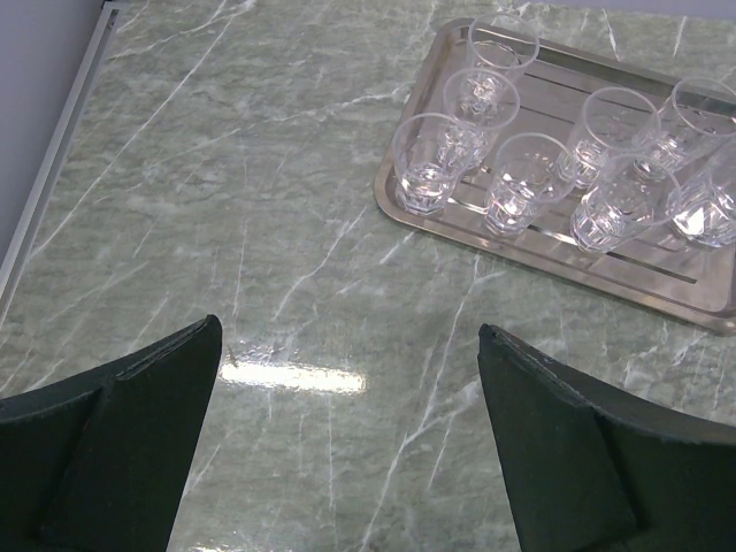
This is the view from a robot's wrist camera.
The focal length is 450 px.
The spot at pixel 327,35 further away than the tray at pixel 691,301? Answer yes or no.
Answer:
yes
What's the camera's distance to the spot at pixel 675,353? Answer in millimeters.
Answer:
roughly 373 mm
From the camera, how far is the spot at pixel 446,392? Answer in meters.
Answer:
roughly 0.359 m
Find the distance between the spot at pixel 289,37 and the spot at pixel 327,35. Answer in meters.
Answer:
roughly 0.041 m
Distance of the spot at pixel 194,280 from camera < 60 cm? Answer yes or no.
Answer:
yes
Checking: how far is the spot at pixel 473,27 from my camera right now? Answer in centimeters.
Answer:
roughly 47.9 cm
